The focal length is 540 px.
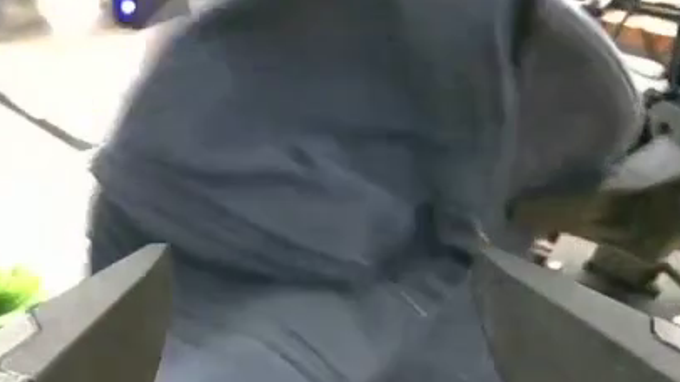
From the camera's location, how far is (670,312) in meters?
0.520

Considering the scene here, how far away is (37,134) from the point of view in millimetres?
2361

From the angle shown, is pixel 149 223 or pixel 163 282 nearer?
pixel 163 282

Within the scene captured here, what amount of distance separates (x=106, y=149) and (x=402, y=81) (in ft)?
0.317

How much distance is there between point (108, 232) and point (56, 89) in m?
2.978

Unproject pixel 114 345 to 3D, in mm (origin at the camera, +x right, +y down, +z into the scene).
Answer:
(-32, 22, 74)

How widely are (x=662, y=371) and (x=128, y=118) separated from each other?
0.481 ft

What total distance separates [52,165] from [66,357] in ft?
8.015

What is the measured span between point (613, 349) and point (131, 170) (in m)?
0.140

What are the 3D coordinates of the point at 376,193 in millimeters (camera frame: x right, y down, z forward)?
(12, 1, 189)

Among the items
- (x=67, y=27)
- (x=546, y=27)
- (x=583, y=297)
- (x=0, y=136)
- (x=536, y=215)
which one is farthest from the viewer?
(x=67, y=27)

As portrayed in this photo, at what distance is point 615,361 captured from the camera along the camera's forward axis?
7.4 cm

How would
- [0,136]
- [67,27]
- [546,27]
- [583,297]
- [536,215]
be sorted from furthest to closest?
[67,27] > [0,136] > [536,215] > [546,27] > [583,297]

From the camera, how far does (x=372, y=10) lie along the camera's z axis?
0.523ft

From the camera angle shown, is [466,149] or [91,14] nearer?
[466,149]

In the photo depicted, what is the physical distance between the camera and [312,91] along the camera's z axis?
172 mm

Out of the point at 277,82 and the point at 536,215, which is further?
the point at 536,215

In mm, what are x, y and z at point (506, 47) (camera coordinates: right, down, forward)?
(47, -41, 158)

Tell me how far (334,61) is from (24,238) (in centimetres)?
198.1

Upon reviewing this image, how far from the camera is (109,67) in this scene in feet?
9.929

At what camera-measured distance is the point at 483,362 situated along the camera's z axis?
0.203 metres

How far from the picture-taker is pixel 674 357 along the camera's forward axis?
0.227ft

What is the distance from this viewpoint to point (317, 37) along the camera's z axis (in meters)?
0.163
